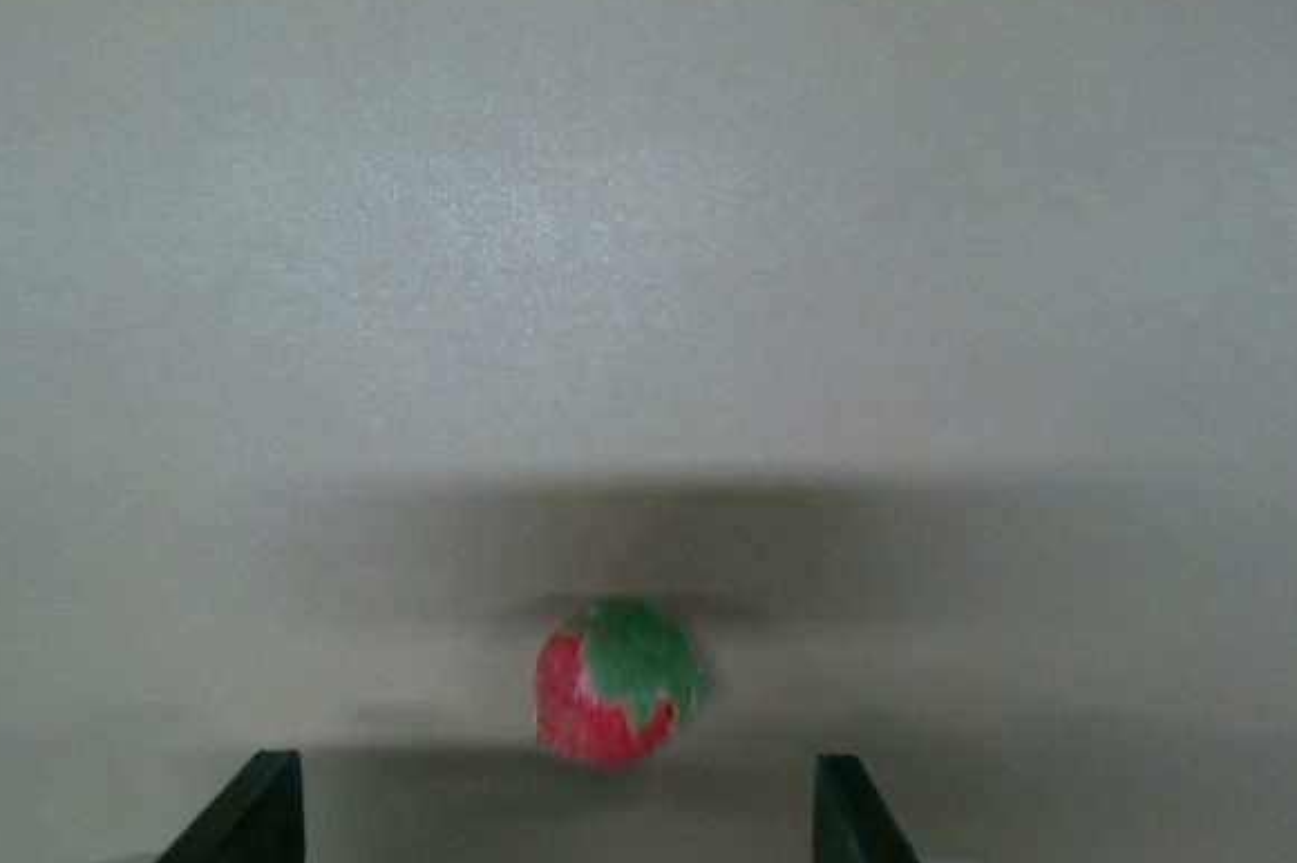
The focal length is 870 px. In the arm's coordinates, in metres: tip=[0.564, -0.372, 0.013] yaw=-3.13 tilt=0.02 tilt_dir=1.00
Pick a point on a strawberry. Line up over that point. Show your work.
Strawberry: pixel (620, 680)
Where the gripper would land: (560, 773)
Gap right in the image ~ 0.012 m
Gap up in the image ~ 0.019 m
Image right, in the arm's axes = (cos(yaw), sin(yaw)) = (cos(-3.13), sin(-3.13)) = (-1.000, -0.012)
Image up, in the arm's axes = (-sin(yaw), cos(yaw)) = (0.012, -1.000)
Move = gap right * image right + gap up * image up = 0.012 * (-1.000, -0.012) + 0.019 * (0.012, -1.000) = (-0.012, -0.019) m
Goal = tip + move = (0.564, -0.372) + (-0.012, -0.019) = (0.552, -0.391) m
Distance to move = sqrt((-0.012)**2 + (-0.019)**2) = 0.022 m
Lined up before the move (within 0.02 m)? 0.022 >= 0.02, so no
